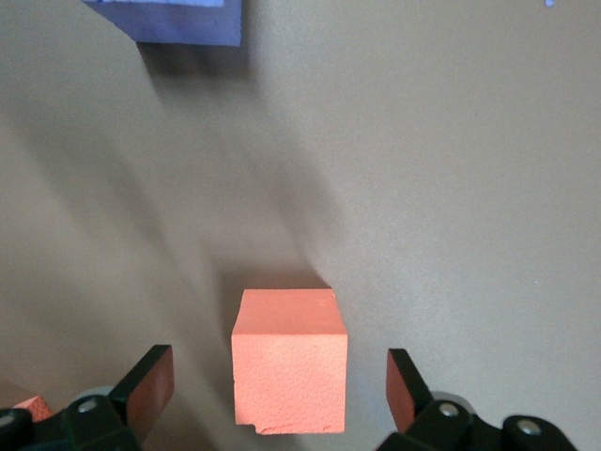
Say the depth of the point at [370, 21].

Around 8 inches.

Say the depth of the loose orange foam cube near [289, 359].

Around 7 inches.

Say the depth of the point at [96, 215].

Around 9 inches.

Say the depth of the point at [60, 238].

Around 9 inches.

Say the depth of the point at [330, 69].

Around 9 inches.

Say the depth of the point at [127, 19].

Around 7 inches.

